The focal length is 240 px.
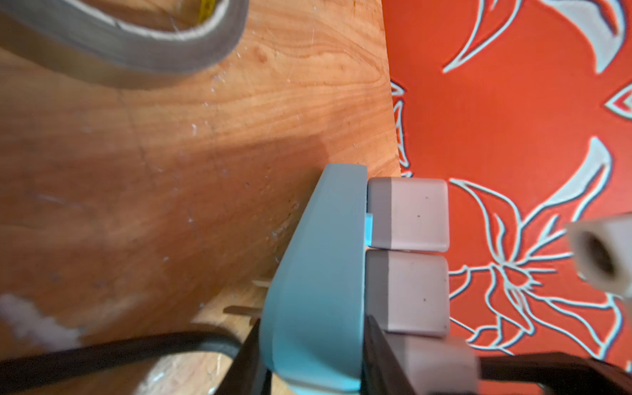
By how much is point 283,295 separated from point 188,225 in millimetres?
47

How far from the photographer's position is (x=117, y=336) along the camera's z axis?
75mm

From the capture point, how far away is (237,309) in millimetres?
113

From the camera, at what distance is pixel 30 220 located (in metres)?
0.058

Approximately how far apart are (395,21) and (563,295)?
1.588ft

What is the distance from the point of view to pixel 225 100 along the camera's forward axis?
105 mm

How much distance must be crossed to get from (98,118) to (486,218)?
491mm

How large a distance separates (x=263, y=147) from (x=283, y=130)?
20 mm

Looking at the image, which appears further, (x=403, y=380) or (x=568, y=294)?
(x=568, y=294)

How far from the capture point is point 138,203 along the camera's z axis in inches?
3.09

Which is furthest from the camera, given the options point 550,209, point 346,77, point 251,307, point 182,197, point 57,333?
point 550,209

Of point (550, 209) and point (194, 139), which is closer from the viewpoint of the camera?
point (194, 139)

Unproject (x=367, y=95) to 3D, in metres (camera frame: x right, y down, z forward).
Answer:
(0.054, -0.101, 0.252)

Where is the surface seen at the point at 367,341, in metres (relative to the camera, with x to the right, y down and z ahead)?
(0.017, 0.045, 0.081)

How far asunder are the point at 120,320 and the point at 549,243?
51.2 cm

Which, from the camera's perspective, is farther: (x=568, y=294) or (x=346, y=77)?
(x=568, y=294)

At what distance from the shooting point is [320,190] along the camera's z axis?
0.129 m

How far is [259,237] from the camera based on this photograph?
125 mm

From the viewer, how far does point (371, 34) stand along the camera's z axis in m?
0.264

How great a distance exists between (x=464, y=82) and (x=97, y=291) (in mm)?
456

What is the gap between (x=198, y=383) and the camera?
9.7 centimetres

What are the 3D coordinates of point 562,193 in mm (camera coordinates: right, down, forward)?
(350, -5, 348)

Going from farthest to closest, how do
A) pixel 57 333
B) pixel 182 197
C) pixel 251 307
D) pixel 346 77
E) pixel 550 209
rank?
1. pixel 550 209
2. pixel 346 77
3. pixel 251 307
4. pixel 182 197
5. pixel 57 333
